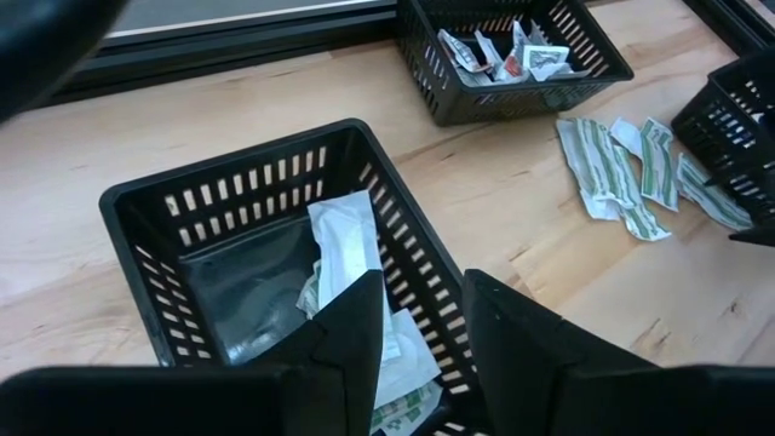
- need to line the fingers up with the white packet at pixel (x=345, y=242), which way, left or right? Format: JSON
- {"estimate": "left"}
- How far must you still advance to be level with the white packet at pixel (x=345, y=242) in centimetres? Format: JSON
- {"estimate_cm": 8.0}
